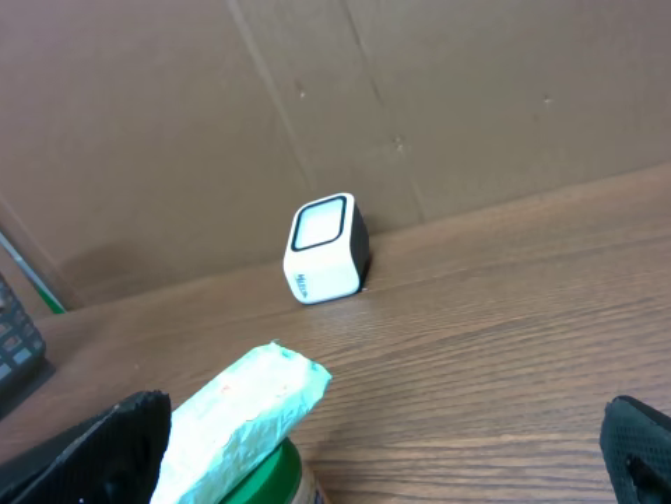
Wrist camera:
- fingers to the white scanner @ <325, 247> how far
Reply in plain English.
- 44.3 centimetres away.
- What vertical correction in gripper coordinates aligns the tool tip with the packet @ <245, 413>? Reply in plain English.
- The gripper should go 10.1 centimetres down.
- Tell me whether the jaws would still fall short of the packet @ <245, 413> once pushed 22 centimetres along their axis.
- No
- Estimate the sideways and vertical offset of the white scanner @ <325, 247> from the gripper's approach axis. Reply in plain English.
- It's 7.6 centimetres left and 14.6 centimetres down.
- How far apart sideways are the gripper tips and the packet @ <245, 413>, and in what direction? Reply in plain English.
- For the packet @ <245, 413>: 7.3 centimetres left.
